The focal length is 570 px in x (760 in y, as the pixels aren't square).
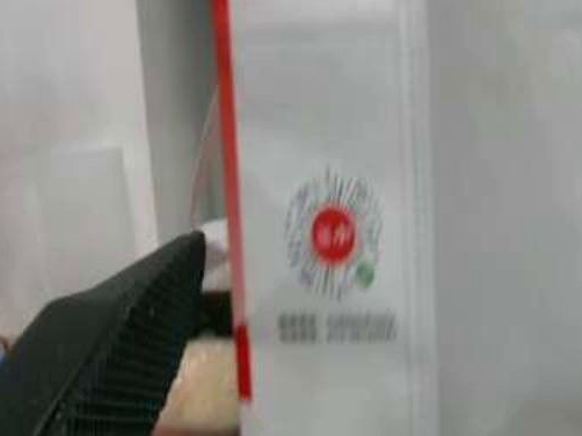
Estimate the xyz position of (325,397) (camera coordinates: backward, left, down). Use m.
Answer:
(-0.267, -0.017, 0.064)

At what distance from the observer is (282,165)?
261 mm

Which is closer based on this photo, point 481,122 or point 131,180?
point 481,122

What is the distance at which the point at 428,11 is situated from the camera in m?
0.232

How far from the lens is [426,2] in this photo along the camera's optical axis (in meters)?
0.232

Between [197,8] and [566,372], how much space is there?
3.077ft

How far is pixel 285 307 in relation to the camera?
0.880 feet

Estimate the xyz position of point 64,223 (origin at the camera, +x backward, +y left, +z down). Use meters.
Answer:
(-0.943, 0.346, 0.007)

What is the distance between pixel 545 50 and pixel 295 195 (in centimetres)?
11.8

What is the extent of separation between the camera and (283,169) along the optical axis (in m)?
0.261

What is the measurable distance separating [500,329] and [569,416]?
39mm

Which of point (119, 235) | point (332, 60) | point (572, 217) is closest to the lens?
point (572, 217)

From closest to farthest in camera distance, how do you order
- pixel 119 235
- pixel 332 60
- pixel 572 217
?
pixel 572 217 < pixel 332 60 < pixel 119 235

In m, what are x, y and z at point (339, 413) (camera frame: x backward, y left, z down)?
(-0.266, -0.023, 0.070)

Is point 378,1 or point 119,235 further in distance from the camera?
point 119,235

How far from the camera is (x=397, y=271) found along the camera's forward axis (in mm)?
251

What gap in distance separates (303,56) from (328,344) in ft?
0.327

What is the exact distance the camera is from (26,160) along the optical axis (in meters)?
0.977

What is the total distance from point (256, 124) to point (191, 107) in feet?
2.562

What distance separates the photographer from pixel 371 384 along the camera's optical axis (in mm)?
260

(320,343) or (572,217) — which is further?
(320,343)

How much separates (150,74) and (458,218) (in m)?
0.754

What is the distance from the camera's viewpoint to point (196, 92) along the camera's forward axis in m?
1.033
